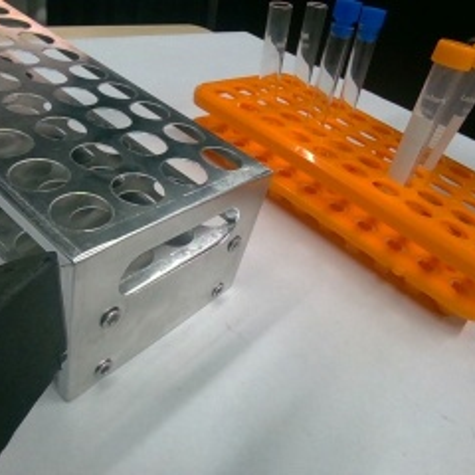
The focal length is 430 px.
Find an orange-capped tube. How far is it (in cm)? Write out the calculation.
Position in the image: (454, 54)
Edges: (392, 179), (460, 43)
Apparent size = √((460 - 392)² + (179 - 43)²) = 152 px
Real size ≈ 8.2 cm
Depth = focal length × real size / apparent size = 430 × 8.2 / 152 = 23.2 cm
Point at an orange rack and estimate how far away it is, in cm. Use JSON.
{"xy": [430, 228], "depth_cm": 23.6}
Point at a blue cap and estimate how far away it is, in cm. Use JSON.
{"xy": [345, 22], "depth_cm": 25.9}
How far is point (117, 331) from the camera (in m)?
0.161
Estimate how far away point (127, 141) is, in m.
0.175
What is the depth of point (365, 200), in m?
0.252
